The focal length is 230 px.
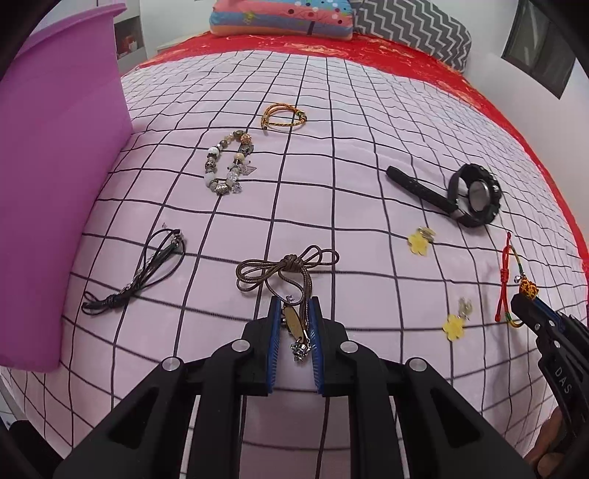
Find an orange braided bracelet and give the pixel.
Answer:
(284,116)

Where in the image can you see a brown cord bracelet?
[285, 267]

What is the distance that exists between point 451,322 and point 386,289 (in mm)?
63

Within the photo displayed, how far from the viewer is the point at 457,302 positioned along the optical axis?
0.472ft

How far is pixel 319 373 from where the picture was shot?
0.072 meters

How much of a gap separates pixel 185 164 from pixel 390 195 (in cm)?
19.6

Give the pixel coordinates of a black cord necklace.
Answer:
[144, 269]

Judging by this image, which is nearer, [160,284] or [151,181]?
[160,284]

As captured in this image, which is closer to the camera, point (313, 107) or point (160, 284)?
point (160, 284)

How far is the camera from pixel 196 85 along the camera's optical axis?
29.0cm

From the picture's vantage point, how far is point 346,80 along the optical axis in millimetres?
348

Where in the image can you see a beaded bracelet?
(228, 166)

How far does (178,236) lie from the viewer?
15.1 cm

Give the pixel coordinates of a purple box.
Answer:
(55, 155)

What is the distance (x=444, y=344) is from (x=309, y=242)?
12.8cm

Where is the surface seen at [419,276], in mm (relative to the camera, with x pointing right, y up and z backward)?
(96, -23, -154)

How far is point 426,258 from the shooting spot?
0.163 m

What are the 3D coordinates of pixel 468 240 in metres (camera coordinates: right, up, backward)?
(0.176, 0.006, -0.179)

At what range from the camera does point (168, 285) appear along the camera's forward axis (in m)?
0.134

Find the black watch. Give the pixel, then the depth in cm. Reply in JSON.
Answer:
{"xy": [468, 195], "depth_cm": 20.6}

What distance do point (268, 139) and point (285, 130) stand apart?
26mm

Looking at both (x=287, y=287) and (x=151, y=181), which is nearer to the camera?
(x=287, y=287)

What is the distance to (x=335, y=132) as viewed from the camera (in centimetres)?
23.3
